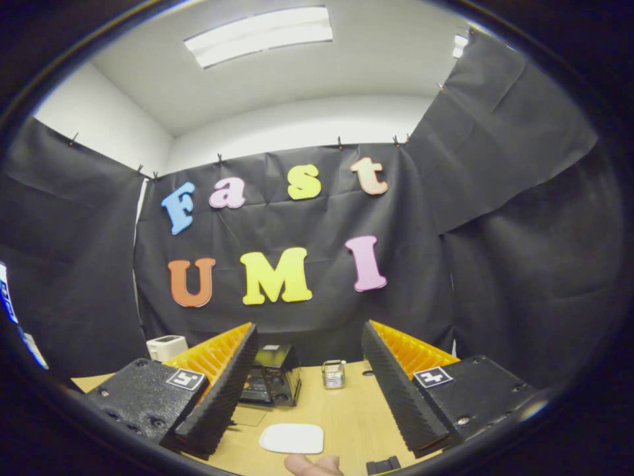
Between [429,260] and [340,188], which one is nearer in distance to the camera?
[429,260]

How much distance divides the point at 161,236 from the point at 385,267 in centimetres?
138.2

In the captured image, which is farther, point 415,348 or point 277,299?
point 277,299

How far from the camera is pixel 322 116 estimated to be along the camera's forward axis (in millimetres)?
2000

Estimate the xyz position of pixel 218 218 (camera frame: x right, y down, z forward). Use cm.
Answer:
(-59.4, -13.6, 117.9)

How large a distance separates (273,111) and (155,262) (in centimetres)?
229.0

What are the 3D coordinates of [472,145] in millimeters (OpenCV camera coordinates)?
(721, -481, 680)

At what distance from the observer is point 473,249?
77.6cm

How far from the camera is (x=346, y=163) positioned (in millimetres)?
1309

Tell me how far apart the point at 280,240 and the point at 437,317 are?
3.179 feet

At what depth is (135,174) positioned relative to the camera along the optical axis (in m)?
1.078

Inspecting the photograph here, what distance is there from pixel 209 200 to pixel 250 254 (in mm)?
518

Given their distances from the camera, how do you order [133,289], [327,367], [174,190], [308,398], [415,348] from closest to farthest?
[415,348]
[308,398]
[327,367]
[133,289]
[174,190]

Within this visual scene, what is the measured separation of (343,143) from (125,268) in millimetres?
1748

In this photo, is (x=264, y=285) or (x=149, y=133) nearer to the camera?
(x=264, y=285)

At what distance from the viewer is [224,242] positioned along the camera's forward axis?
1122 mm

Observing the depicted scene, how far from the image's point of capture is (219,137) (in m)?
2.064

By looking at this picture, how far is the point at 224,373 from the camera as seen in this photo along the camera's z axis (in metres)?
0.083

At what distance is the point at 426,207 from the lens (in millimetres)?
1112

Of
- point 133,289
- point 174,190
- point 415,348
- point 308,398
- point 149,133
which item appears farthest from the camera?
point 149,133

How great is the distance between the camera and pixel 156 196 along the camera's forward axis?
121.4cm

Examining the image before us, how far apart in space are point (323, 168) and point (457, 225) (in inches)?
35.00

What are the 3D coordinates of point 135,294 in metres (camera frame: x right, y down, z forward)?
(-1.136, 0.398, 0.910)
